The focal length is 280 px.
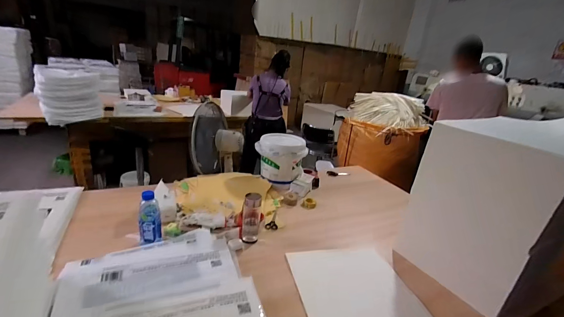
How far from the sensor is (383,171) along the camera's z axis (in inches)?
90.36

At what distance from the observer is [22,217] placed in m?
0.55

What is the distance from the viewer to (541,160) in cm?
72.6

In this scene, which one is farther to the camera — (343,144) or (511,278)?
(343,144)

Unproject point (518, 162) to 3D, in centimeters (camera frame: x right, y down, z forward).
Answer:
(66.9, 1.2, 78.9)

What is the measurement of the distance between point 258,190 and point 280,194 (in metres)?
0.11

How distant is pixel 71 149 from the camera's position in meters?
2.25

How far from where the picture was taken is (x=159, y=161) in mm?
2523

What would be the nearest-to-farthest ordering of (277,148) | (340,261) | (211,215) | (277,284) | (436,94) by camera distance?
(277,284), (340,261), (211,215), (277,148), (436,94)

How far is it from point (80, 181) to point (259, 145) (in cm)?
179.1

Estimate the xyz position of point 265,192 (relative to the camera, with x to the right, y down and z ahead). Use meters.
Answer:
(-0.081, 0.166, 1.368)

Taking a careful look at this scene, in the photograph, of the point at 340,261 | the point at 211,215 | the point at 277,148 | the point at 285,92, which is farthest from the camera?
the point at 285,92

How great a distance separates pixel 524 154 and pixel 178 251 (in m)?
1.04

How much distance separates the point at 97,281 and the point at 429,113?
8.410ft

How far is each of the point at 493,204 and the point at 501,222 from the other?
57 mm

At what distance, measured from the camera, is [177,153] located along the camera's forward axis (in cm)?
255.9

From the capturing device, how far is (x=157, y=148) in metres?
2.47

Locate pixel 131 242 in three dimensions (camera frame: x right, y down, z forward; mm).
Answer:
(-529, 296, 982)

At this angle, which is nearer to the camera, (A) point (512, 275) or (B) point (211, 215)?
(A) point (512, 275)

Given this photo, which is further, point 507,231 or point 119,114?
point 119,114

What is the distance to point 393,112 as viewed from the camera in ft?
8.12

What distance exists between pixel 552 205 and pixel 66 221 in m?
1.52

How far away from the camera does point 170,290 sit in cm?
76.8
